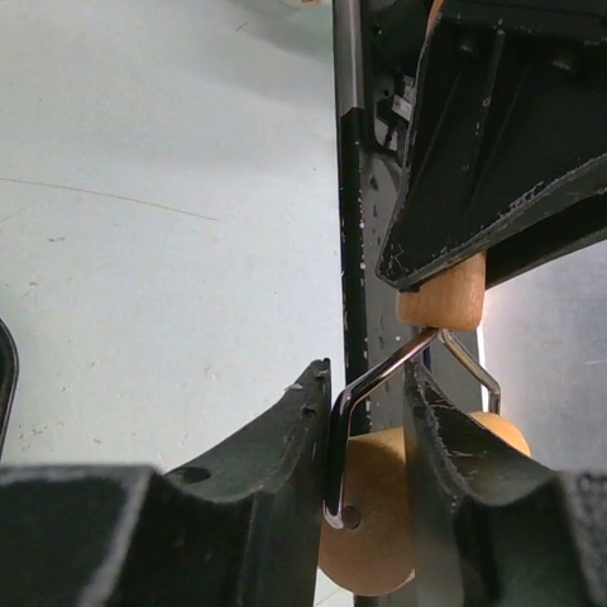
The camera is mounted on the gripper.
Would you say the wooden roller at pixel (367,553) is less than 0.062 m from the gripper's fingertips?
Yes.

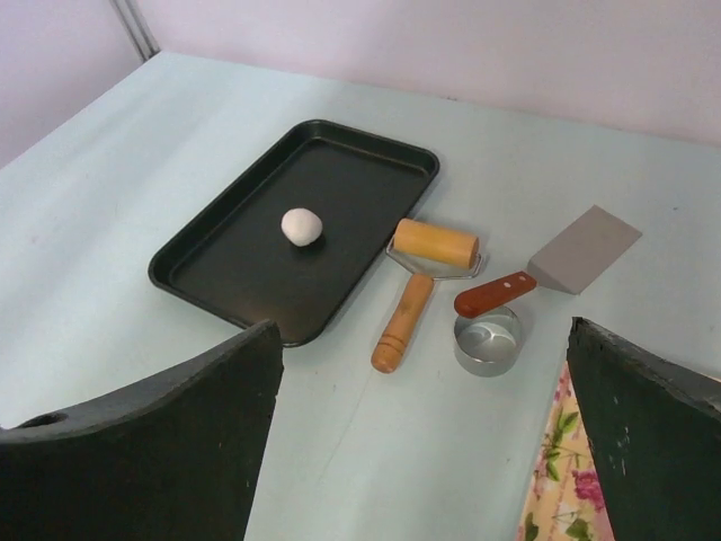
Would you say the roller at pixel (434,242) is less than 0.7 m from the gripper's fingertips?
Yes.

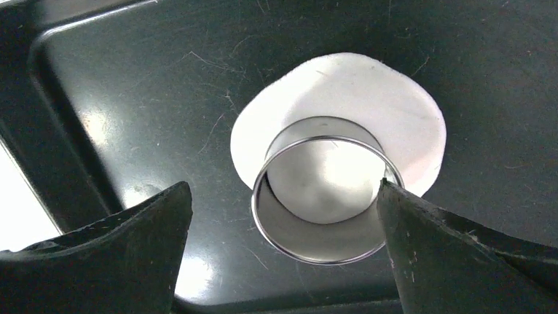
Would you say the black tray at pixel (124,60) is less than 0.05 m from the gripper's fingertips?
No.

